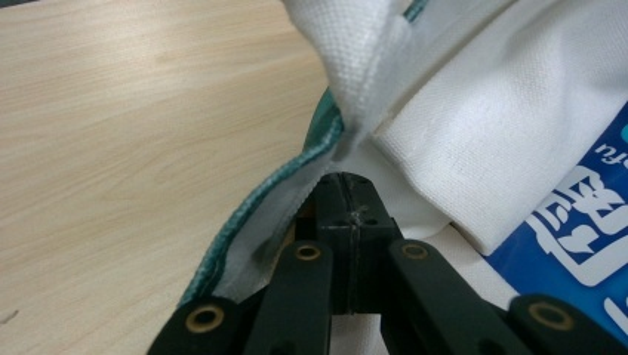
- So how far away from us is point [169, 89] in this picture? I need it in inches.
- Approximately 8.2in
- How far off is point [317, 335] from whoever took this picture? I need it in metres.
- Approximately 0.049m
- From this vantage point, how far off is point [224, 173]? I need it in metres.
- Approximately 0.187m
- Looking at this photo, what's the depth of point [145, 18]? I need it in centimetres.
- Approximately 23.4cm
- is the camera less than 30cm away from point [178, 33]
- Yes
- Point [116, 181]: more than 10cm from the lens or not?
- Yes
